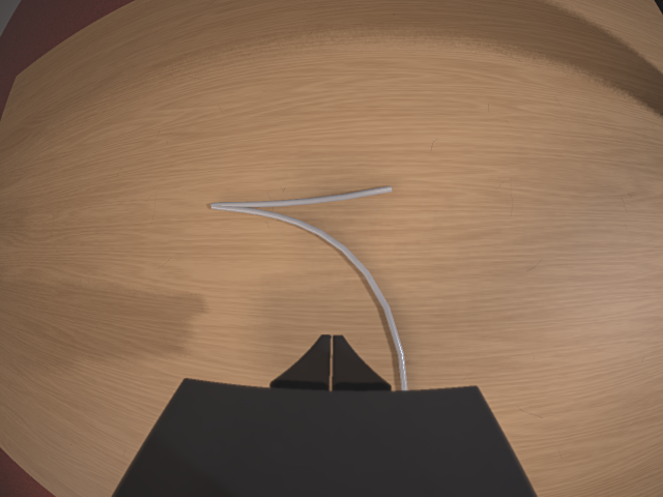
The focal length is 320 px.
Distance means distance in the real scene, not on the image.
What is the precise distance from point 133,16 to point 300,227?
398 millimetres

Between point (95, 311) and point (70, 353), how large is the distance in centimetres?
7.6

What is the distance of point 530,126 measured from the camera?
8.22 inches

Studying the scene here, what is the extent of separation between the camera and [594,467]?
6.66 inches

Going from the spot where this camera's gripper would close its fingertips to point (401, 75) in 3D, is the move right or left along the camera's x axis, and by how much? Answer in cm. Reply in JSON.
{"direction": "right", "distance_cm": 5.6}

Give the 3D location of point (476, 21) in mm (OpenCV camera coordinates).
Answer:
(131, -206, 224)

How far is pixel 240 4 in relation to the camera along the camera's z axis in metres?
0.268

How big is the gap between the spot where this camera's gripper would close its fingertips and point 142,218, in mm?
217

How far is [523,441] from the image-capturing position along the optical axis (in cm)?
18.7

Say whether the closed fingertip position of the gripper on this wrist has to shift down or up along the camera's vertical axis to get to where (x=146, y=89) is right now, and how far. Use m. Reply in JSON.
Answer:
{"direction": "up", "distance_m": 0.212}

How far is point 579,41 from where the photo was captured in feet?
0.670

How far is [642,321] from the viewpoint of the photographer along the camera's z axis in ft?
0.579

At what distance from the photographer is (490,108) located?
0.216 metres

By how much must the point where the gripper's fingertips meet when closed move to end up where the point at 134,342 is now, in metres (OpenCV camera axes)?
(-0.180, 0.041, 0.105)

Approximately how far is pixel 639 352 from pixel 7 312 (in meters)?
0.743

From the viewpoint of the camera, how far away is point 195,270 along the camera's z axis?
0.799 feet

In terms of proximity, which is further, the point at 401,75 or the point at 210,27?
the point at 210,27

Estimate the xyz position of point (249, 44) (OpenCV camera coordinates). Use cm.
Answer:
(-7.8, -19.4, 25.8)

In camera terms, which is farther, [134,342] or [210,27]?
[210,27]

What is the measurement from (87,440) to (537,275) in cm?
47.9

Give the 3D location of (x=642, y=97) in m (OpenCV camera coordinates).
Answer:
(0.306, -0.148, 0.188)

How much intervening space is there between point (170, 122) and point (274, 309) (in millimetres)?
199

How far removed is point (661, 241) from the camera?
0.178 m

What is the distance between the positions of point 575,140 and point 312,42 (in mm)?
239

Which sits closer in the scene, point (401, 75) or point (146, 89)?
point (401, 75)
